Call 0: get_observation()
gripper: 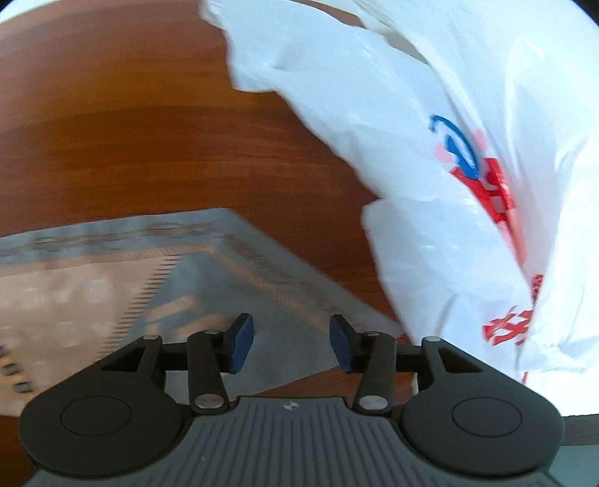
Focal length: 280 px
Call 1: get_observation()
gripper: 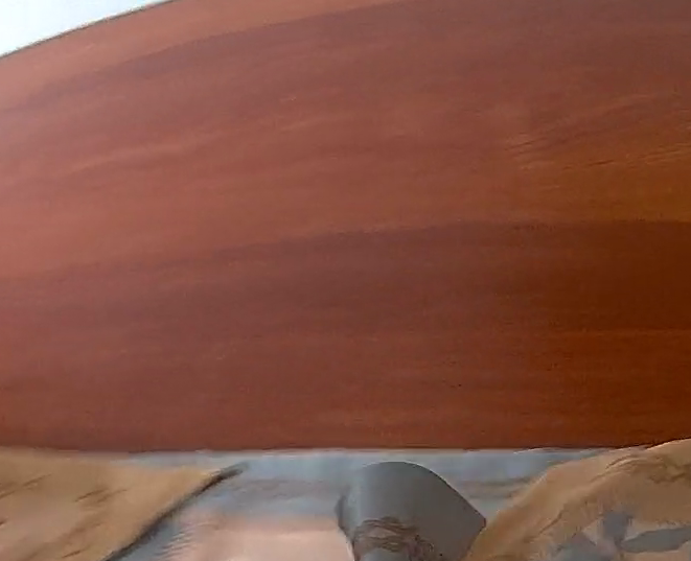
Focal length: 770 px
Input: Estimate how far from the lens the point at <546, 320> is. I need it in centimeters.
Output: 31.3
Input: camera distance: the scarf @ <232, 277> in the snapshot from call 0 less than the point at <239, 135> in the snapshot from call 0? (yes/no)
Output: Yes
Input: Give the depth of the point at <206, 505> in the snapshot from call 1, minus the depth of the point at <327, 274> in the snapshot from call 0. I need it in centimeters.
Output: 9.5
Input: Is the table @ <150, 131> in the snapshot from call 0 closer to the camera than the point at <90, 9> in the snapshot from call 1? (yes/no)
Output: Yes
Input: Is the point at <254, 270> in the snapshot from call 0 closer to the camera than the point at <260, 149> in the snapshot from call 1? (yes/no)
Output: Yes
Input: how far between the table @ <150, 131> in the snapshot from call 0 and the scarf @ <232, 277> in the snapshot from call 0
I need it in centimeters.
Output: 12.9
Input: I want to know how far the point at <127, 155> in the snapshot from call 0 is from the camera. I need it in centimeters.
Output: 16.9
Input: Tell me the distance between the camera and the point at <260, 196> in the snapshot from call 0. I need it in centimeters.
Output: 19.6
